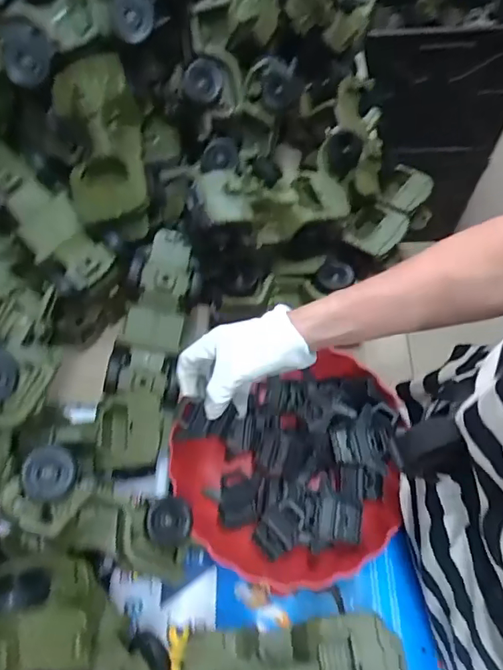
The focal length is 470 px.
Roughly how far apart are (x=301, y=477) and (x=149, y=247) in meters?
0.304

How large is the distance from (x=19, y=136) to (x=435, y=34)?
86.6cm

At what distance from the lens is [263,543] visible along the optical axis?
1.527 feet

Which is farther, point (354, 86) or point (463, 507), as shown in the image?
point (354, 86)

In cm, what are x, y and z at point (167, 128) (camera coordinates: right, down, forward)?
(-10.8, -26.5, 60.4)

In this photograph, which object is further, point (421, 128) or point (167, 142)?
point (421, 128)

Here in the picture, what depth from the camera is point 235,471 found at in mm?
510

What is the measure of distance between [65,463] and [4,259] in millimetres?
230

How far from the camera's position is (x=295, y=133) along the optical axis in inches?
28.82

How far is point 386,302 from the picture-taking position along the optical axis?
0.386m

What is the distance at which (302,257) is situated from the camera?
0.573m

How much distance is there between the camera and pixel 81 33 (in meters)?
0.483

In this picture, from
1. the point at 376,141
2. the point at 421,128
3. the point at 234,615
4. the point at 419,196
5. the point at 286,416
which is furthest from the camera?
the point at 421,128

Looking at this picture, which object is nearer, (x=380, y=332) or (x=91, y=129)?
(x=380, y=332)

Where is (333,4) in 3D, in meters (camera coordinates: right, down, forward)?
(0.108, -0.434, 0.618)

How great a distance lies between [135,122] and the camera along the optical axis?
512 mm

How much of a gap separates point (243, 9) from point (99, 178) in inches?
11.26

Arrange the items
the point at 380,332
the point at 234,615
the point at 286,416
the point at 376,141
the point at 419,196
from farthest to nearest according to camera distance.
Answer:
the point at 376,141 → the point at 419,196 → the point at 286,416 → the point at 234,615 → the point at 380,332

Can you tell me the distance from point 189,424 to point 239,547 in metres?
0.135

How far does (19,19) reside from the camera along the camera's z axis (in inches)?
17.30

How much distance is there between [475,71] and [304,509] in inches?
41.62

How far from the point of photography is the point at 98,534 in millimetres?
419

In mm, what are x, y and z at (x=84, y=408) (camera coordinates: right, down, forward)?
(-198, 87, 558)
